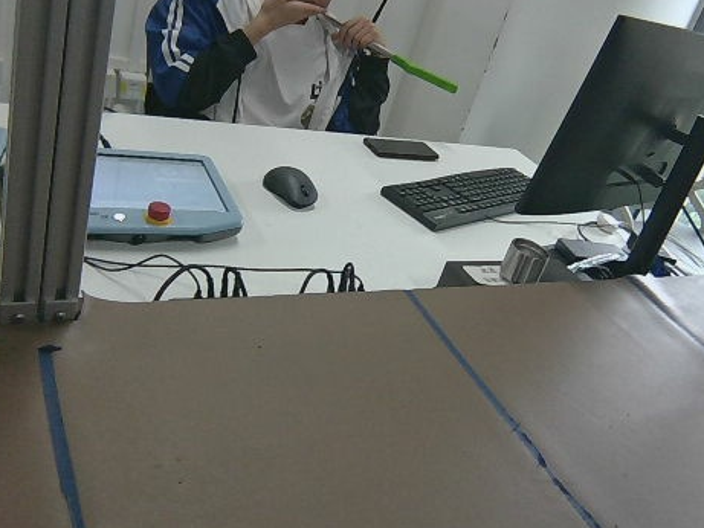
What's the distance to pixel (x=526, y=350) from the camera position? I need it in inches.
~26.8in
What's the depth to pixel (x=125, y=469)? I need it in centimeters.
~47.6cm
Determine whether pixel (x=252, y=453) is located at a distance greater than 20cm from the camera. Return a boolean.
True
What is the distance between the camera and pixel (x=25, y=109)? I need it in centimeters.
~48.6cm
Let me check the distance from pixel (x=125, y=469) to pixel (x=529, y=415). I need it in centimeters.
~33.0cm
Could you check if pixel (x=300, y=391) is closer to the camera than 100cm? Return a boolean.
True
